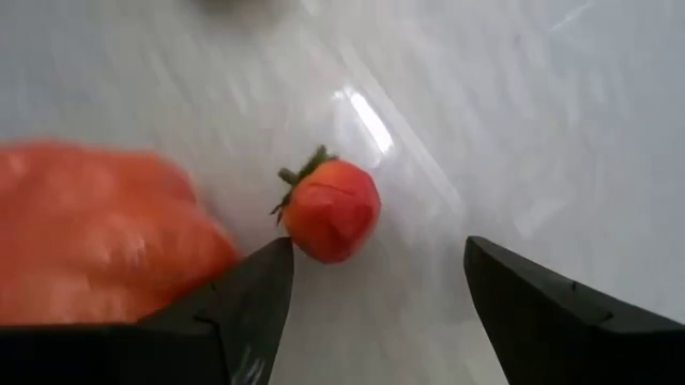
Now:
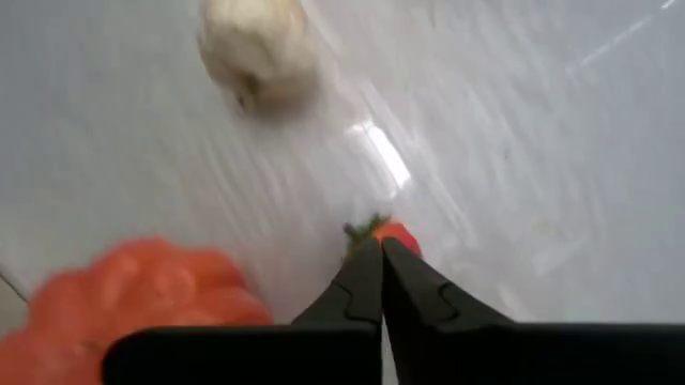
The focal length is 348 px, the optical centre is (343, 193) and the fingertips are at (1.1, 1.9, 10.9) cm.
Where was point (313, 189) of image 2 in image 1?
[285, 103]
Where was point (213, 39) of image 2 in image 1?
out of view
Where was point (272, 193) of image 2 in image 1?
[234, 101]
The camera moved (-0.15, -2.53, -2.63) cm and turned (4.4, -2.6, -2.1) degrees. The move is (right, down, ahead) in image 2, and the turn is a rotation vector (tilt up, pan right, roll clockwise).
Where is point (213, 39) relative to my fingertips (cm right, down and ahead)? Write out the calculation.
Same point in image 1: out of view, so can't triangulate
Depth by eye ≈ 12.9 cm
Right of the camera = (x - centre x) × depth / focal length = (213 - 343) × 12.9 / 348 = -4.8 cm
Down from the camera = (y - centre y) × depth / focal length = (39 - 193) × 12.9 / 348 = -5.7 cm
Offset = (right, down, depth) - fingertips = (-4.8, -5.7, 12.9) - (1.1, 1.9, 10.9) = (-5.9, -7.6, 2.0) cm
Between the fingers? no
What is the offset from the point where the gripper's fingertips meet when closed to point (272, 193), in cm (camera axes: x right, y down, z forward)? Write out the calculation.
Same point in image 1: (234, 101)
Lens distortion: small
Without the rotation = (234, 101) rotated by (-4.4, 2.6, 2.1) degrees = (256, 127)
Parallax in y = 127 - 193 = -66 px
Pixels from centre = 127 - 193 = -66 px
Depth = (focal length × move down - pixels from centre × move ahead) / parallax = (348 × (-2.53) - (-66) × (-2.63)) / (-66) = (-880.44 - 173.58) / (-66) = -1054.02 / (-66) = 16.0 cm
Right of the camera = (x - centre x) × depth / focal length = (272 - 343) × 16.0 / 348 = -3.3 cm
Down from the camera = (y - centre y) × depth / focal length = (193 - 193) × 16.0 / 348 = 0.0 cm
Offset = (right, down, depth) - fingertips = (-3.3, 0.0, 16.0) - (1.1, 1.9, 10.9) = (-4.4, -1.9, 5.1) cm
Between the fingers? no
